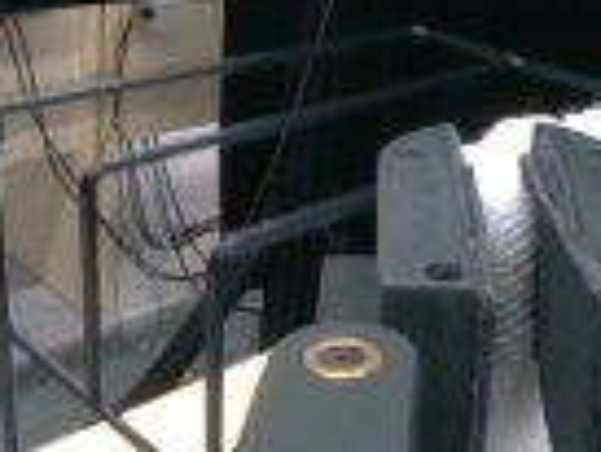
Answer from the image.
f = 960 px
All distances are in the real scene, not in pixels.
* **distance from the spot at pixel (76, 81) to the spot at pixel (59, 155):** 0.13 m
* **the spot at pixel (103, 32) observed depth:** 1.59 m
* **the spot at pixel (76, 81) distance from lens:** 1.60 m
